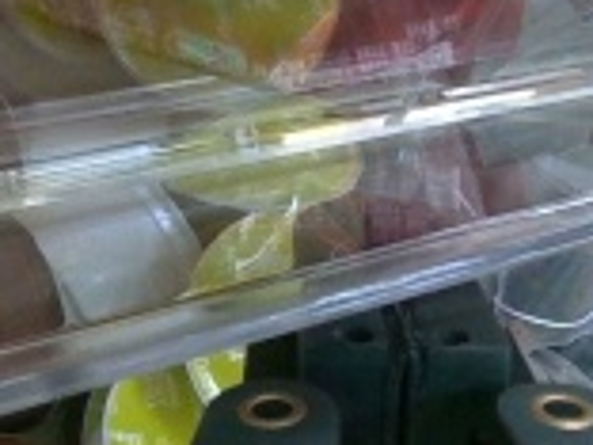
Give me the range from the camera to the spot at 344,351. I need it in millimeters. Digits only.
84
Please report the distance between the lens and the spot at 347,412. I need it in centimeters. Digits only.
8.4
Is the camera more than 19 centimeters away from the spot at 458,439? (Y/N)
N
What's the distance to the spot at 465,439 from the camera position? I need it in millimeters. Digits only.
83
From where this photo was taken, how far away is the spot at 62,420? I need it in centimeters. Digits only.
17.6
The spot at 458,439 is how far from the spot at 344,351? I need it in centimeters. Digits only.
1.5
